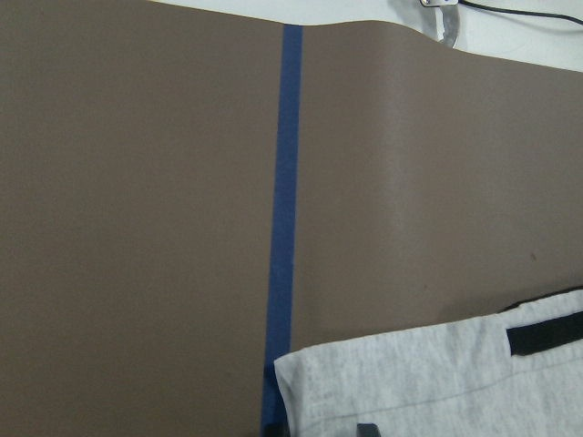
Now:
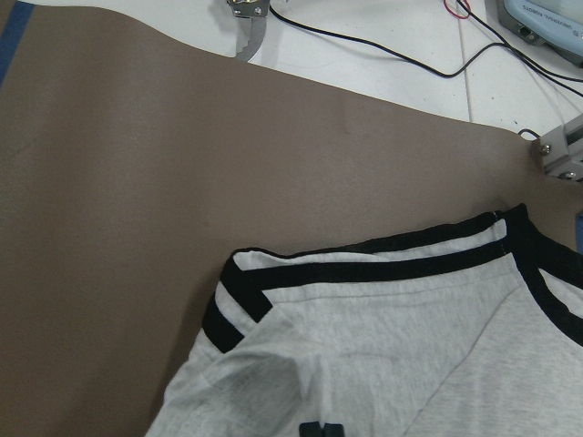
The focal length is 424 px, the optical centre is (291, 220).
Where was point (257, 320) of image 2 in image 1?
out of view
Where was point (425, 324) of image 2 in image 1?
out of view
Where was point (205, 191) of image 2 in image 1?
[517, 218]
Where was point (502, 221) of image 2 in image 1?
out of view
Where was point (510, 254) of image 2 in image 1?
out of view
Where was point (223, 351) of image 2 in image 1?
out of view
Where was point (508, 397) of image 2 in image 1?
out of view
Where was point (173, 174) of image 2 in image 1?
[482, 201]
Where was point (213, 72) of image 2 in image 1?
[488, 78]
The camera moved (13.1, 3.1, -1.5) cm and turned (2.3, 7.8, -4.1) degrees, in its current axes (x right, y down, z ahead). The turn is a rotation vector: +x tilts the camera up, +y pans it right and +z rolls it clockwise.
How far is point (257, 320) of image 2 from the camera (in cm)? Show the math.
Match in image 1: out of view, so can't triangulate
Depth: about 20.7 cm
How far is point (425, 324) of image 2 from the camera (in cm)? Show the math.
Match in image 1: out of view, so can't triangulate
Depth: about 25.3 cm
